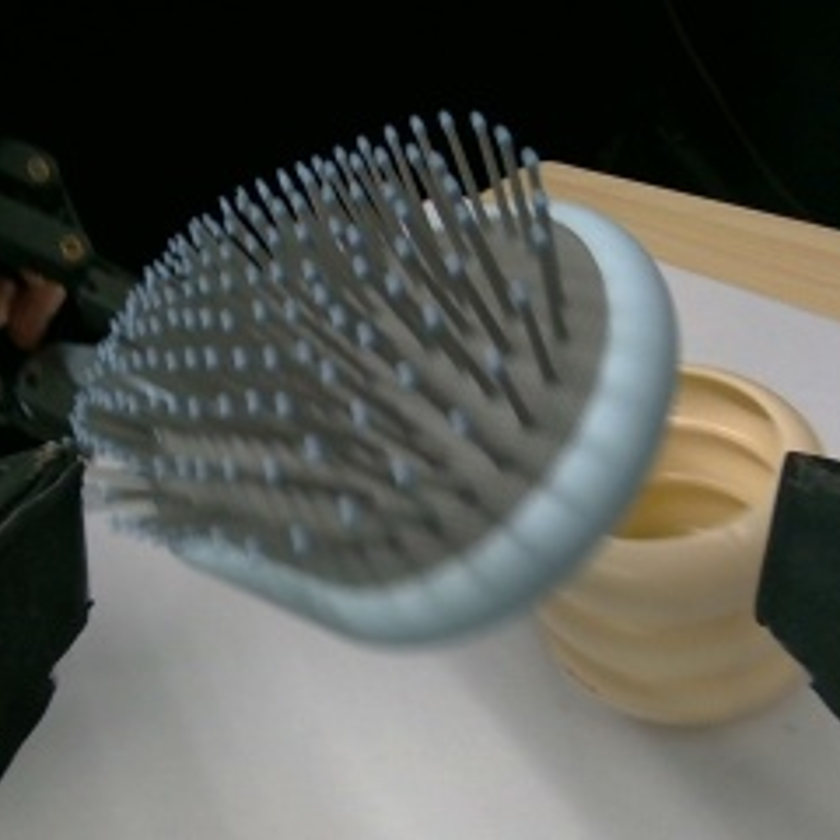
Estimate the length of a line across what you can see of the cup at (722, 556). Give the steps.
True size ~ 11.6 cm
Edges: (630, 713), (803, 421)
Size in pixels = sqrt((803 - 630)**2 + (713 - 421)**2) = 339 px
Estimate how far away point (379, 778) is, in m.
0.302
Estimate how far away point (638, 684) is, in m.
0.258
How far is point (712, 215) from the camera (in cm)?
53.1
